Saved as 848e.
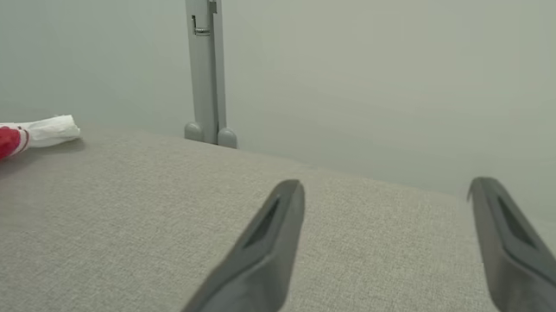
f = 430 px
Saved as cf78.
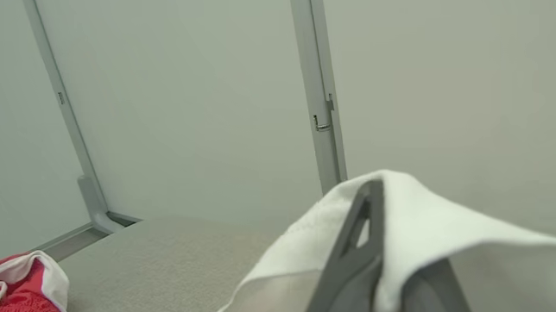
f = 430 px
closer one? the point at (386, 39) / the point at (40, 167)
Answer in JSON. {"estimate": "point at (386, 39)"}
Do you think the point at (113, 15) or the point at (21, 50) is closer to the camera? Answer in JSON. {"estimate": "point at (113, 15)"}
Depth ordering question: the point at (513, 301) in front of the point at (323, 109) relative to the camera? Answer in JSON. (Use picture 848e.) {"estimate": true}
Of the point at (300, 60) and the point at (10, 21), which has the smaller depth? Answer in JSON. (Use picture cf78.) {"estimate": "point at (300, 60)"}
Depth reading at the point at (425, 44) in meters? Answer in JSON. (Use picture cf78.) {"estimate_m": 0.643}
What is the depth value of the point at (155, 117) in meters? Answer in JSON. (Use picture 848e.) {"estimate_m": 0.929}
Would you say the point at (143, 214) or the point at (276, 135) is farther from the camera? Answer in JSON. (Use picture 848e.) {"estimate": "point at (276, 135)"}
